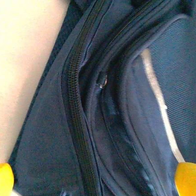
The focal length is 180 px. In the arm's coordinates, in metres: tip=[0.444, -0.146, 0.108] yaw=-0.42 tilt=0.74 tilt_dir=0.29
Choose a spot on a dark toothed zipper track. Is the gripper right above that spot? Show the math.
Dark toothed zipper track: pixel (77, 134)
Spot straight below the gripper: (70, 158)
Gap right in the picture ≈ 0.004 m
Gap up in the picture ≈ 0.016 m
Picture right, in the arm's axes = (cos(yaw), sin(yaw)) = (cos(-0.42), sin(-0.42)) = (0.913, -0.408)
Picture up, in the arm's axes = (-sin(yaw), cos(yaw)) = (0.408, 0.913)
Move = gap right × picture right + gap up × picture up = 0.004 × (0.913, -0.408) + 0.016 × (0.408, 0.913) = (0.010, 0.013) m
New position = tip + move = (0.444, -0.146) + (0.010, 0.013) = (0.454, -0.133) m
Length of the move = √(0.010² + 0.013²) = 0.016 m
Lined up (within 0.02 m)? 0.016 < 0.02, so yes
